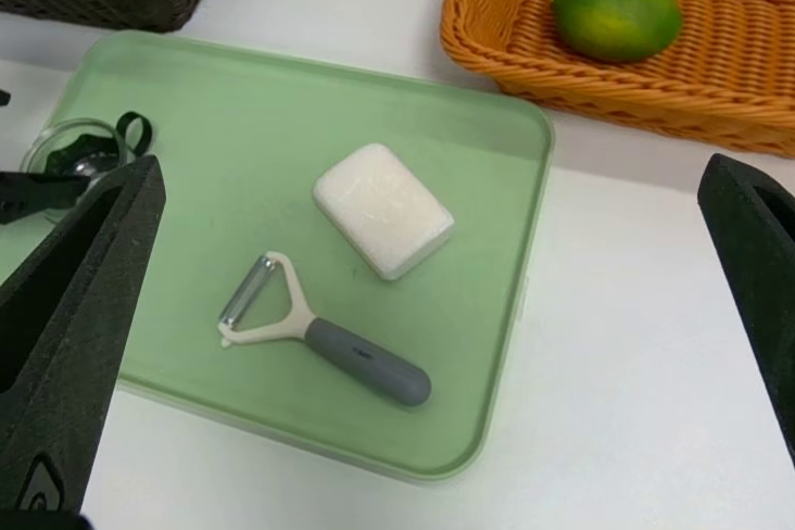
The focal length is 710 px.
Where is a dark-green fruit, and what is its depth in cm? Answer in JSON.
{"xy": [614, 11], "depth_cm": 45.6}
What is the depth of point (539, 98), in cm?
50.1
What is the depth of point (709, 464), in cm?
39.6
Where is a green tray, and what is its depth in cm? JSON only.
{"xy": [211, 97], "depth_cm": 55.5}
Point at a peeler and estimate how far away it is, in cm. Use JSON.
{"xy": [319, 333], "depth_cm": 44.1}
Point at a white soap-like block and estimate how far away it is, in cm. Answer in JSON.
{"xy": [382, 211], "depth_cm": 46.3}
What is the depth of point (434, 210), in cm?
45.9
